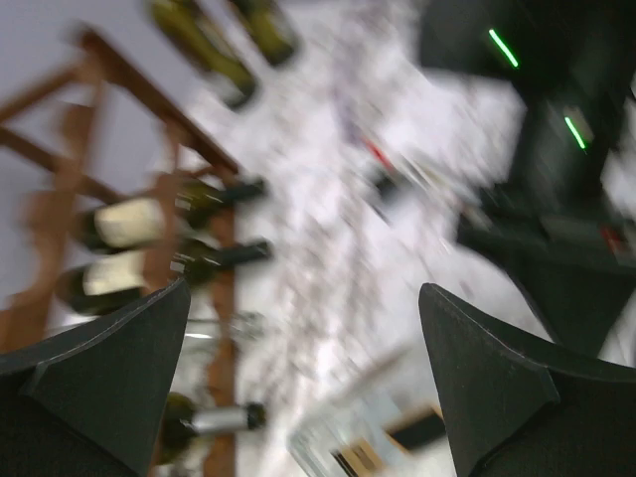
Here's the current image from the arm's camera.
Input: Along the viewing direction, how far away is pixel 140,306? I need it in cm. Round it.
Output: around 12 cm
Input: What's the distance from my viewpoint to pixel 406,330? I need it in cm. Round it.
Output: around 40 cm
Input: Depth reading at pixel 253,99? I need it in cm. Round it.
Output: around 66 cm
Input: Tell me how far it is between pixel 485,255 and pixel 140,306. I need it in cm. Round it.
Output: around 18 cm
